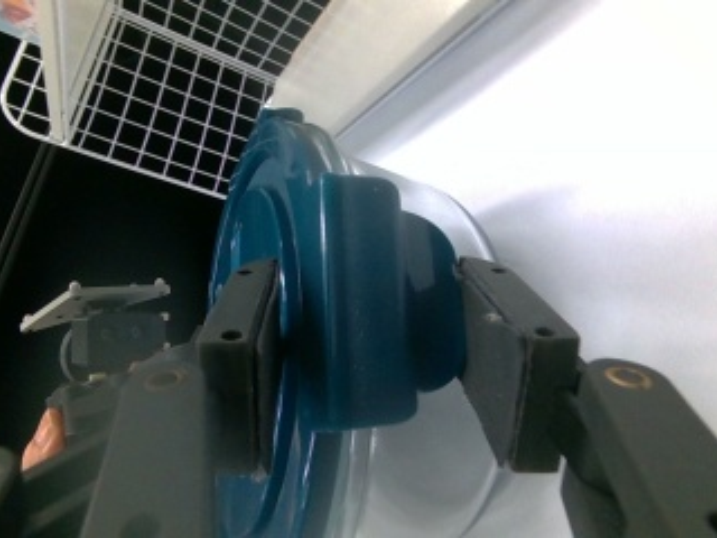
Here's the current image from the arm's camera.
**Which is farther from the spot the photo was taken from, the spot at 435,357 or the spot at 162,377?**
the spot at 435,357

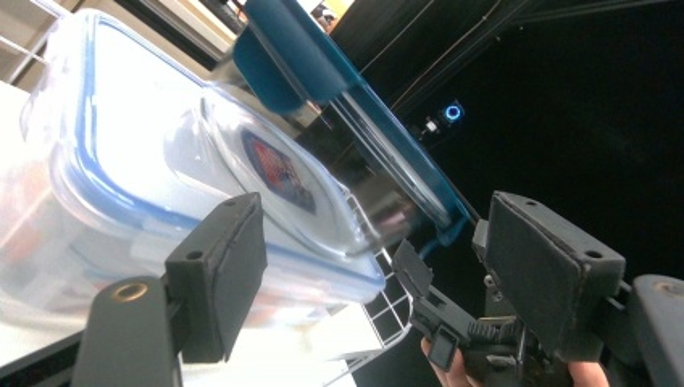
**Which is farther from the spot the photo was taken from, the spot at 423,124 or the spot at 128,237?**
the spot at 423,124

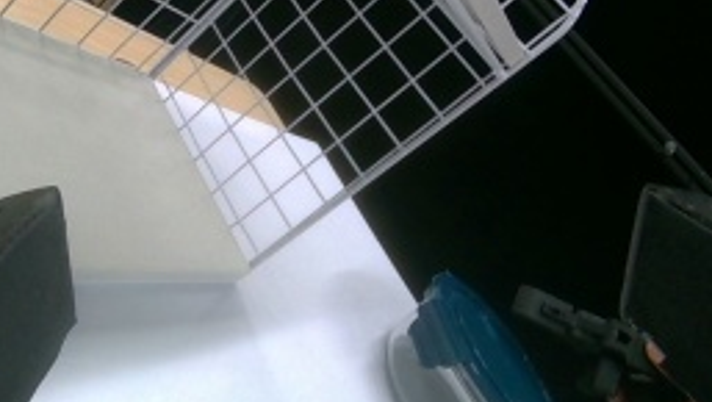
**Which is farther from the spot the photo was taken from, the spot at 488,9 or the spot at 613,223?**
the spot at 613,223

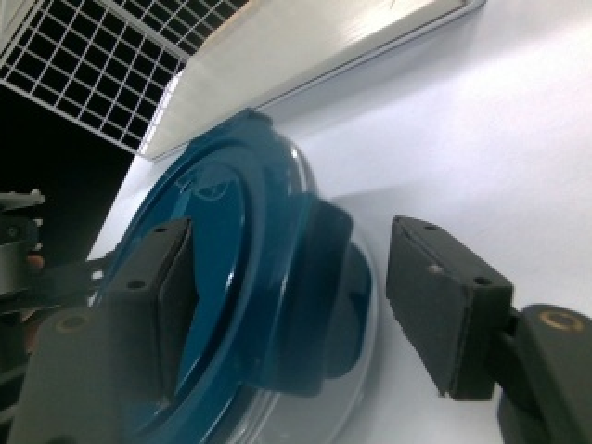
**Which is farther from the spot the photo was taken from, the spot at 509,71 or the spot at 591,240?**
the spot at 509,71

